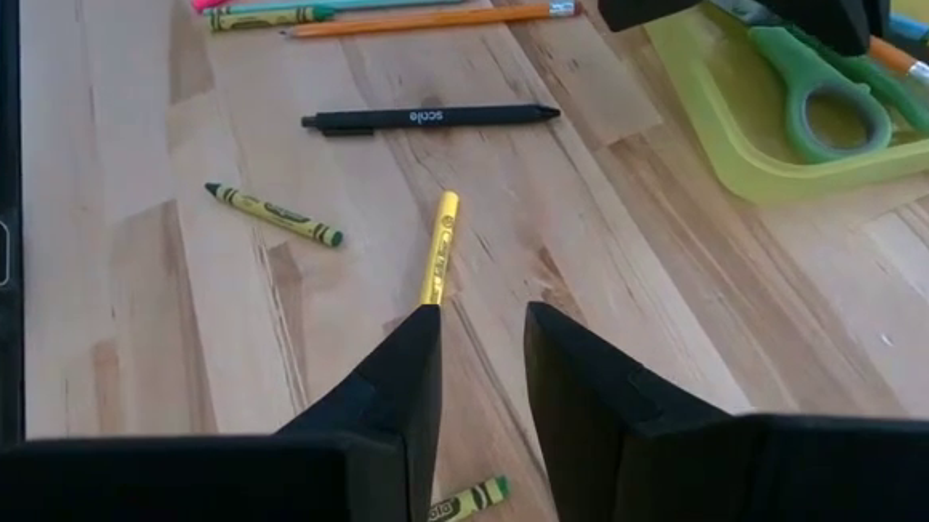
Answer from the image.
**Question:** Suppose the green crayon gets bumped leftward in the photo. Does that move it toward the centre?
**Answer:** no

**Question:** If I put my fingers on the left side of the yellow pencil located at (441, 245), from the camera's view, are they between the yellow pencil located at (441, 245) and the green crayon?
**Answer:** yes

